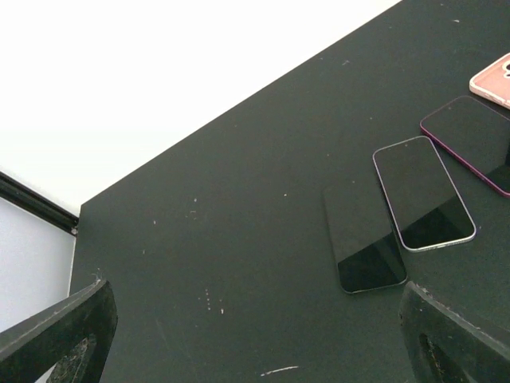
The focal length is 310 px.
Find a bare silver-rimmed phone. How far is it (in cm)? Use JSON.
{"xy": [425, 193], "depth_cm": 35.3}
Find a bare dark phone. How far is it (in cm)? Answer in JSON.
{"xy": [362, 239], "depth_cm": 35.9}
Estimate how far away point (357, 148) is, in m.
0.44
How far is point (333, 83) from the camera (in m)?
0.54
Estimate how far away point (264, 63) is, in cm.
60.1
